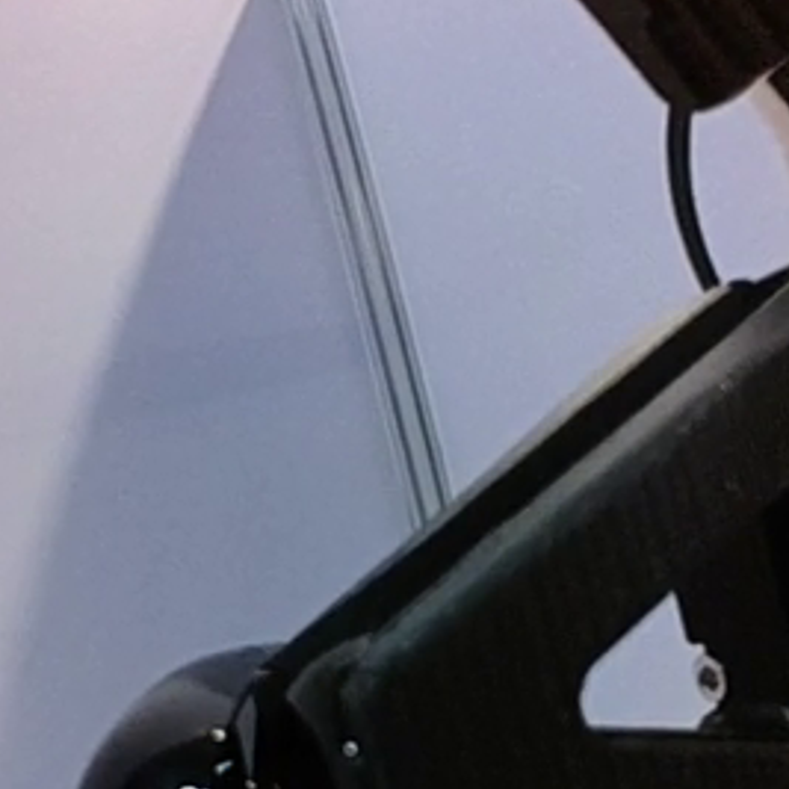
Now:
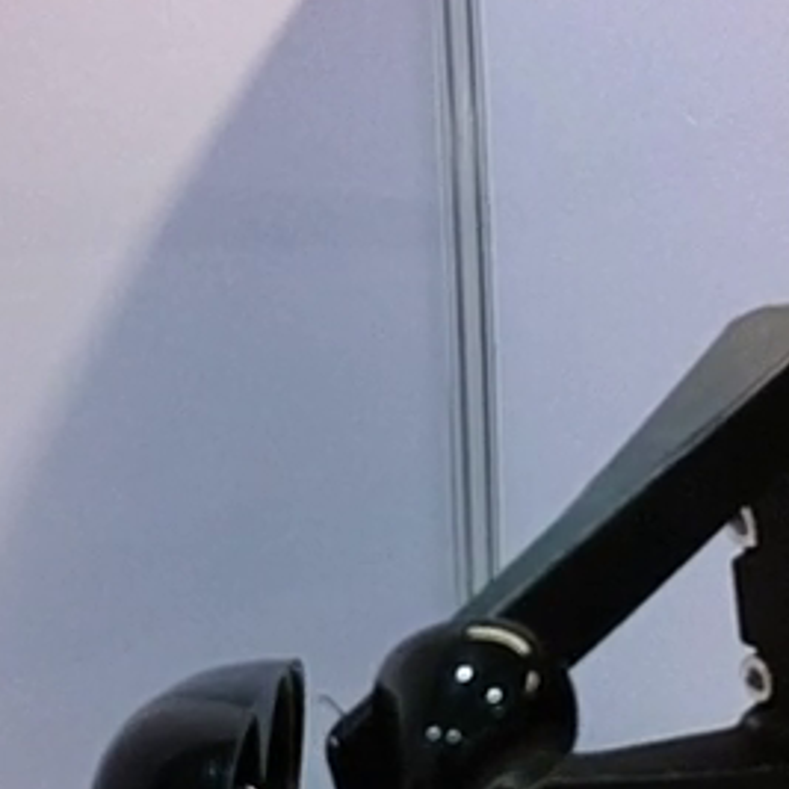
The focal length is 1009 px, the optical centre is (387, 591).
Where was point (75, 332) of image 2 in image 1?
[29, 525]
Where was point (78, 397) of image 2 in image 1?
[44, 586]
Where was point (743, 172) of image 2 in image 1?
[638, 230]
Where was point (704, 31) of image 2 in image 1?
[572, 99]
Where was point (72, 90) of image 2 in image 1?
out of view
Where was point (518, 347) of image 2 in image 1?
[462, 445]
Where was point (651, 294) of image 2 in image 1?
[577, 367]
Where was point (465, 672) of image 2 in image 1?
moved
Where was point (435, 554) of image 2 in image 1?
hidden
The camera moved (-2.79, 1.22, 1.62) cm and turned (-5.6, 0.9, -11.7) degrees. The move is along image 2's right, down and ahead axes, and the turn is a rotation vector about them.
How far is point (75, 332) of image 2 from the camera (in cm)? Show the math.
Same point in image 1: (29, 525)
Lens distortion: too large to triangulate
Depth ≈ 61.1 cm
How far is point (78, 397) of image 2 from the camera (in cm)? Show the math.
Same point in image 1: (44, 586)
Lens distortion: too large to triangulate
Depth ≈ 62.1 cm
